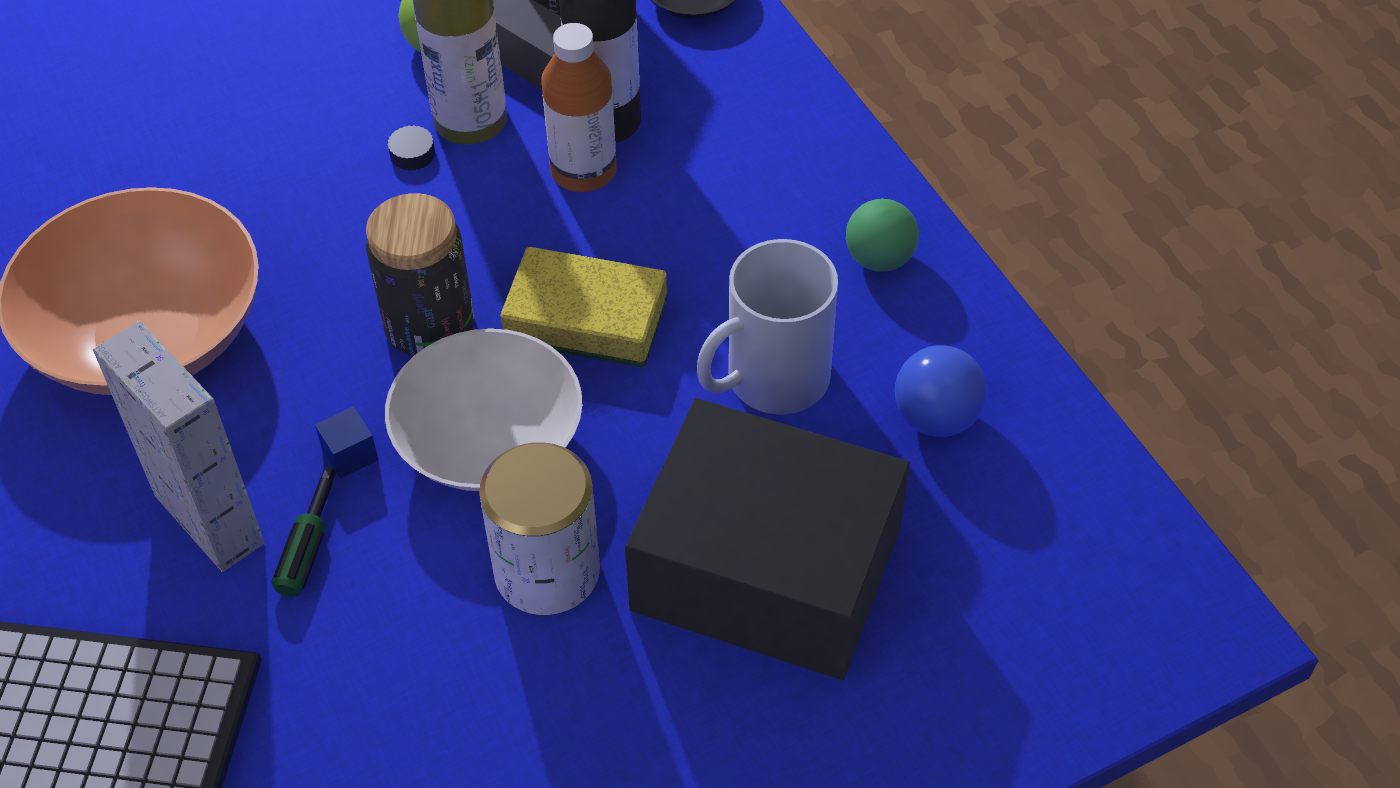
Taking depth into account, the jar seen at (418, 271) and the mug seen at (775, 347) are 0.3 m apart.
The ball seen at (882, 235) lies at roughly 1.5 m from the camera.
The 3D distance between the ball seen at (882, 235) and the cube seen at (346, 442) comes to 0.4 m.
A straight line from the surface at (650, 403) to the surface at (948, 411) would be 0.2 m long.
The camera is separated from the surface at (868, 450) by 1.3 m.
